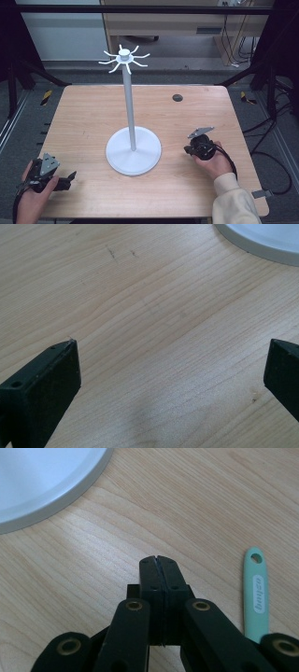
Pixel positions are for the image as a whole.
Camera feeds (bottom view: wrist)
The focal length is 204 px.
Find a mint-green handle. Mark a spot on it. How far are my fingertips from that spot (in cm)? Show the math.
Where the fingertips would meet: pixel (155, 571), depth ≈ 11.2 cm
Mint-green handle: pixel (255, 592), depth ≈ 12.9 cm
Ahead = object depth - fingertip depth = 12.9 - 11.2 = 1.7 cm
Right of the fingertips ≈ 6.6 cm
Down from the fingertips ≈ 1.4 cm
Distance = √(ahead² + right² + down²) = √(1.7² + 6.6² + 1.4²) = 7.0 cm
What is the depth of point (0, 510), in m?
0.144
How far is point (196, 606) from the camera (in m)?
0.071
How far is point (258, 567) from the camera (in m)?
0.136
